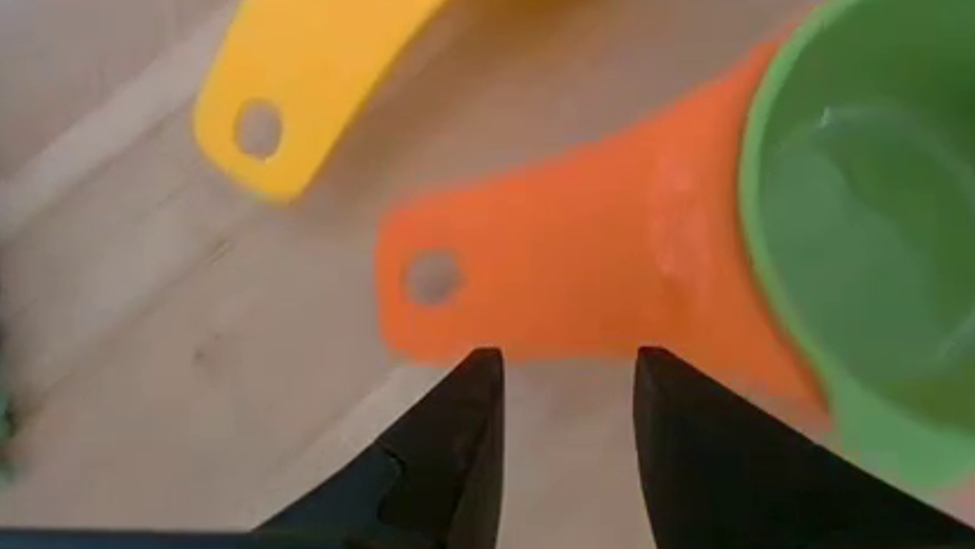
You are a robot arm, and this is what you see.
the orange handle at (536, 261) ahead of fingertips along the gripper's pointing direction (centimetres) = 2.0
